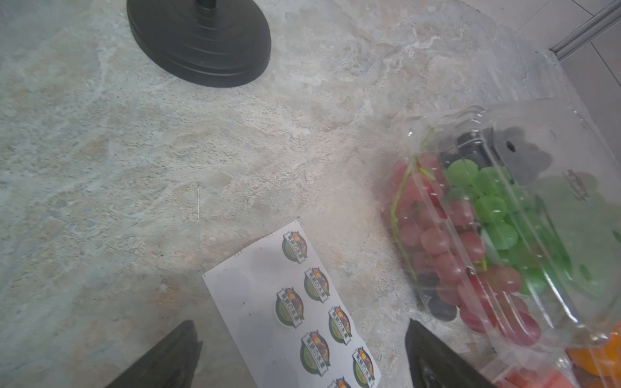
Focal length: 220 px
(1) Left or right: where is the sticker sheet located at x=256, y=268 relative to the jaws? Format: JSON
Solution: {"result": "left"}
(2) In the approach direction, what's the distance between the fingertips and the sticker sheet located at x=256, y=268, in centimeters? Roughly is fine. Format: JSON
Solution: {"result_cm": 5}
